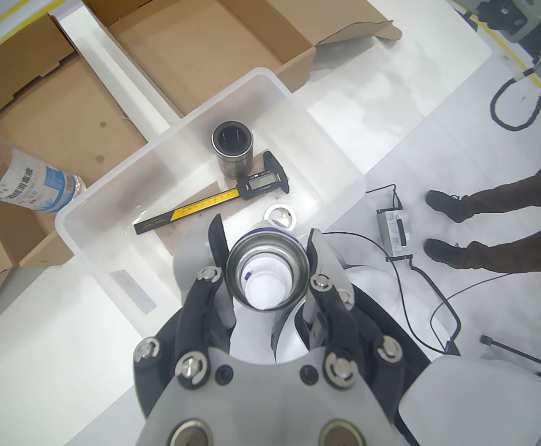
From the camera's point of view, is the black cylindrical bearing at pixel (231, 148) or the hollow steel sleeve at pixel (236, 270) farther away?
a: the black cylindrical bearing
b: the hollow steel sleeve
a
From the camera's point of view, is point (377, 177) or point (357, 423) farther away?
a: point (377, 177)
b: point (357, 423)
a
From the camera's point of view, is point (386, 375) or point (353, 37) farther away?
a: point (353, 37)
b: point (386, 375)
a
From the camera's point of view, is point (466, 262) or point (265, 134) farther away?
a: point (466, 262)
b: point (265, 134)
a
Camera distance of point (345, 118)?
a: 347 millimeters
b: 509 millimeters
a
